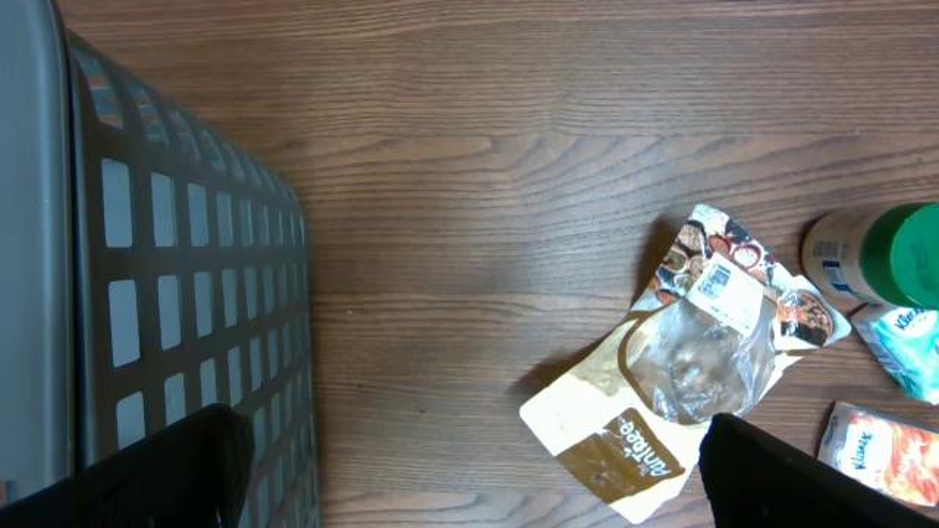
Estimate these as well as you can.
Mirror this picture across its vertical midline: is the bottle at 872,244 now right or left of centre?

left

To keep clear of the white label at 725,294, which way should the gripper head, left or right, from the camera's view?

left

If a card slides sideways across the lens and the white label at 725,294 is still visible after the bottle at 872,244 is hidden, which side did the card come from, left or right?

right

